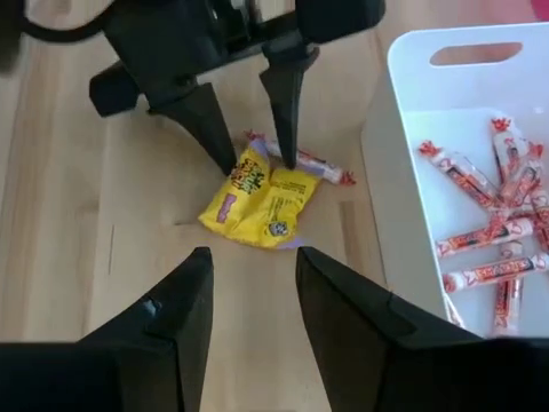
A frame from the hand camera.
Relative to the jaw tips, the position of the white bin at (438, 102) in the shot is higher.
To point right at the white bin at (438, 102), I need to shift 15 centimetres right and 3 centimetres up.
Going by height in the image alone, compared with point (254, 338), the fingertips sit higher.
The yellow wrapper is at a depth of 25 centimetres.
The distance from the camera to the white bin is 28 centimetres.
